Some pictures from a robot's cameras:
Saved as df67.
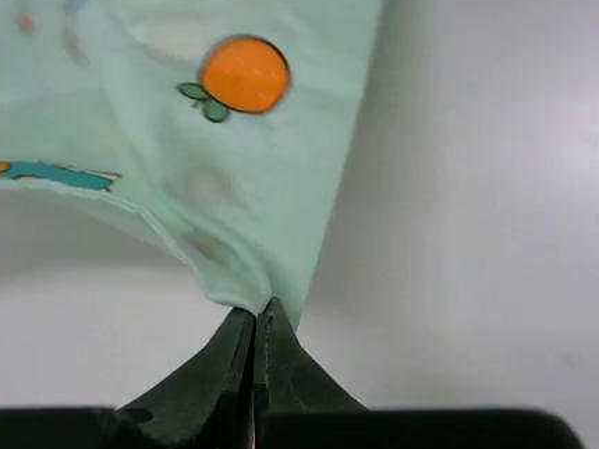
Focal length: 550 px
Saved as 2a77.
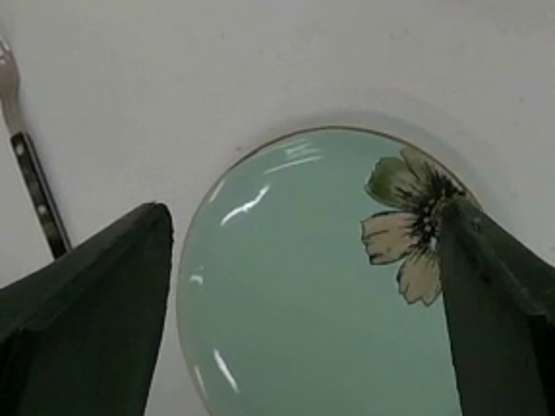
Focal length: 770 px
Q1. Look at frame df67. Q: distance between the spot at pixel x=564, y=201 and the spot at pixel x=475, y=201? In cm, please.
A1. 4 centimetres

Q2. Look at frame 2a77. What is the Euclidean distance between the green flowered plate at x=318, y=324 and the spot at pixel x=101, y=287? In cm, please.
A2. 35 centimetres

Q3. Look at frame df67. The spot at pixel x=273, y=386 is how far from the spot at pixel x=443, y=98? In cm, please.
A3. 21 centimetres

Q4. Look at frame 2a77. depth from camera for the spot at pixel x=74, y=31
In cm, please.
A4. 54 centimetres

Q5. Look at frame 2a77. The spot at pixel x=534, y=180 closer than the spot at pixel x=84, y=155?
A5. Yes

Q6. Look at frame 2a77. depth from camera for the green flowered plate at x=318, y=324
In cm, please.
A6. 45 centimetres

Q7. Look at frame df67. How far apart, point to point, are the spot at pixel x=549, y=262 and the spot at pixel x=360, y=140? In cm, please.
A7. 11 centimetres

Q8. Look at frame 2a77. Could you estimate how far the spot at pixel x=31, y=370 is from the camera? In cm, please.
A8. 9 centimetres

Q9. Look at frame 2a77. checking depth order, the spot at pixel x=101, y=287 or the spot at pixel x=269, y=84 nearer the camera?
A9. The spot at pixel x=101, y=287

